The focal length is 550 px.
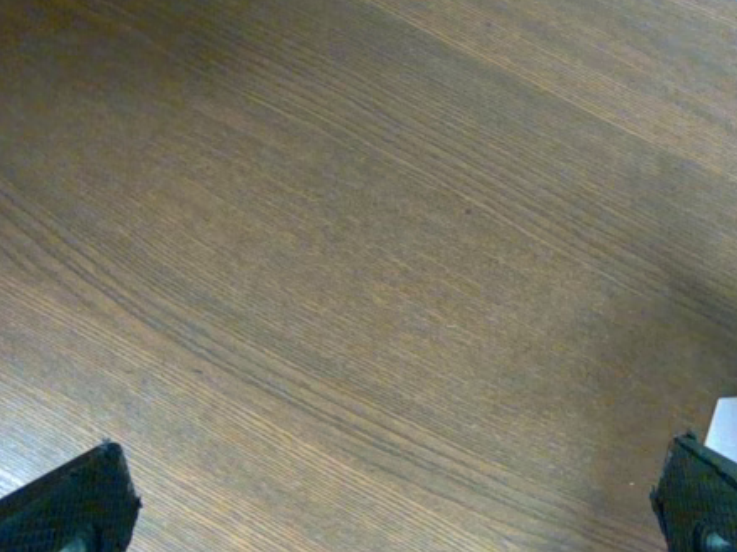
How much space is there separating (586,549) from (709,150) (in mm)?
275

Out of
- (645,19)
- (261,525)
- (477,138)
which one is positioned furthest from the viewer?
(645,19)

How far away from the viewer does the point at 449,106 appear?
1.218 feet

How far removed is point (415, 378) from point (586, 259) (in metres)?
0.135

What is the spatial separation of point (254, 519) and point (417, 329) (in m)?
0.141

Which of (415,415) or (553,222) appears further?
(553,222)

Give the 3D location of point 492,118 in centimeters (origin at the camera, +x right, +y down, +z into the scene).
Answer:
(8.5, -10.8, 36.9)

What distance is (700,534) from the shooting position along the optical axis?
8.0 centimetres

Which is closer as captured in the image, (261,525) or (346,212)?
(261,525)

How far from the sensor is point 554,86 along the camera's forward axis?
14.78 inches

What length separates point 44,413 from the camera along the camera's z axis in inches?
12.64

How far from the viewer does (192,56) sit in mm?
381

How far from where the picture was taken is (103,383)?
32.5cm

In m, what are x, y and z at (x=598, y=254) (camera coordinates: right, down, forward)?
(0.149, -0.014, 0.344)

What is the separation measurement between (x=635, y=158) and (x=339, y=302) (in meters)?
0.223

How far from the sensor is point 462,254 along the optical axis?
344 mm

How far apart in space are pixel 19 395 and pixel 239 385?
0.125m

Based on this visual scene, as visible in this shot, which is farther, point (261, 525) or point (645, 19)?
point (645, 19)

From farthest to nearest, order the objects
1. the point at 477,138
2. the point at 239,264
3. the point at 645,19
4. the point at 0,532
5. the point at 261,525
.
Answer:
the point at 645,19 > the point at 477,138 > the point at 239,264 > the point at 261,525 > the point at 0,532

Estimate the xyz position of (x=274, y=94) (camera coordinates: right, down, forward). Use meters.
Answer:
(-0.063, -0.123, 0.373)

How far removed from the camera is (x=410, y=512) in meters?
0.306

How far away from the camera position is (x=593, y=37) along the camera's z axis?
0.385 metres

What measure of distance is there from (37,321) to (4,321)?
20 mm
